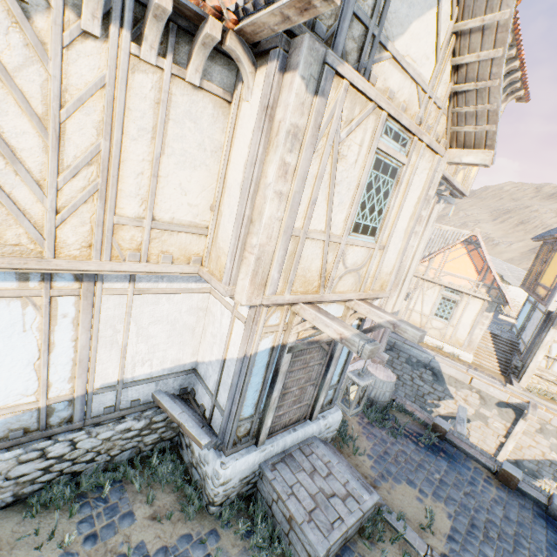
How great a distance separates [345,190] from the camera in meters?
3.99

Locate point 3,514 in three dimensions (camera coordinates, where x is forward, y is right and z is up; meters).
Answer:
(4.14, -4.08, -3.51)

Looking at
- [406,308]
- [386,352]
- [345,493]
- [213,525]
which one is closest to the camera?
[213,525]

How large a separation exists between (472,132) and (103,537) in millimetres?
9184

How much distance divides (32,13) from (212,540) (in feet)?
22.7

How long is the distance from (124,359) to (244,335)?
6.99 feet

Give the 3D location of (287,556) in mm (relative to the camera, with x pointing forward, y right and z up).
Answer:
(4527, 149, -4520)

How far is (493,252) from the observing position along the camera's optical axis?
74625 mm

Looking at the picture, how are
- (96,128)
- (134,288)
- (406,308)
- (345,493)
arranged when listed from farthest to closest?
(406,308)
(345,493)
(134,288)
(96,128)

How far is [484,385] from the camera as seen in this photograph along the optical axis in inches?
490

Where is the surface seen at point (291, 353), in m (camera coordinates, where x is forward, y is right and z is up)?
(4.72, 0.21, -1.28)

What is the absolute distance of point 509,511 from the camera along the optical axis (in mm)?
6426

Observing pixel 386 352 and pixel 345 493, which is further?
pixel 386 352

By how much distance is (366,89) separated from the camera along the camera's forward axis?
3469 mm

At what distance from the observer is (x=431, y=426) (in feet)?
27.0

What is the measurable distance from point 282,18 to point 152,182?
2181 millimetres

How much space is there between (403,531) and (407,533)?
23 cm

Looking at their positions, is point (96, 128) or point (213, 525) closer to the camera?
point (96, 128)

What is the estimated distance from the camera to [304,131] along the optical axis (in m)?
3.20

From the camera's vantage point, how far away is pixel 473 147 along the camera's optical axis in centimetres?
536

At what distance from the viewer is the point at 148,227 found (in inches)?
142

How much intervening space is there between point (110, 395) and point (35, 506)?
175 centimetres
